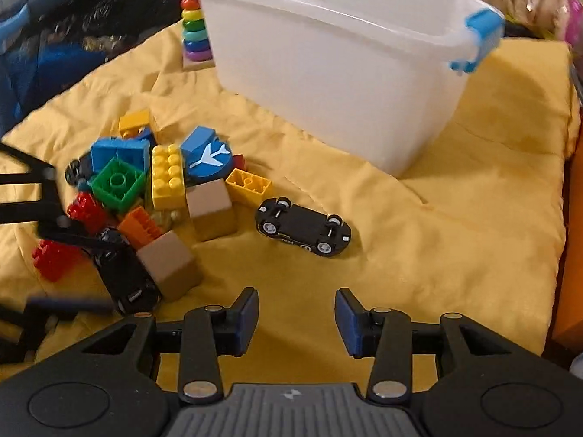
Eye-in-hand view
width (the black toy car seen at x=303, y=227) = 2.7cm
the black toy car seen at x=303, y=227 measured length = 6.5cm
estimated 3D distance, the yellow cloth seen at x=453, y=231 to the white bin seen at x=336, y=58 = 14.9cm
